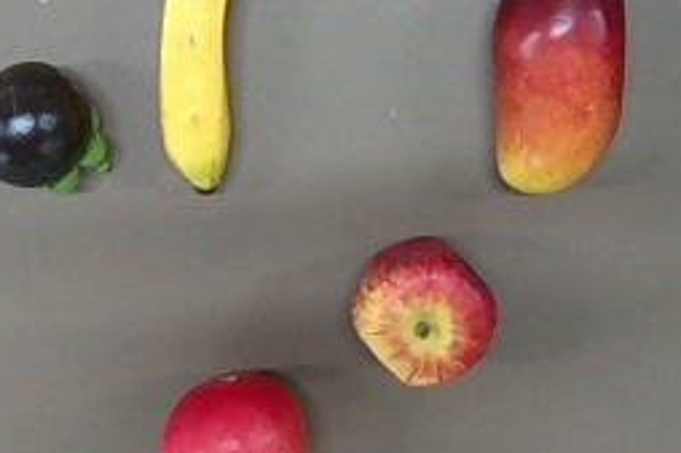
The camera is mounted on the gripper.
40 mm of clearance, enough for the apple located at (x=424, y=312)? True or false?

false

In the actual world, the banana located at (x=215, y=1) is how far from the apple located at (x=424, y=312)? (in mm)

181

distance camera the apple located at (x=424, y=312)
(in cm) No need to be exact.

50

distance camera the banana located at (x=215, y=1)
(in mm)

506

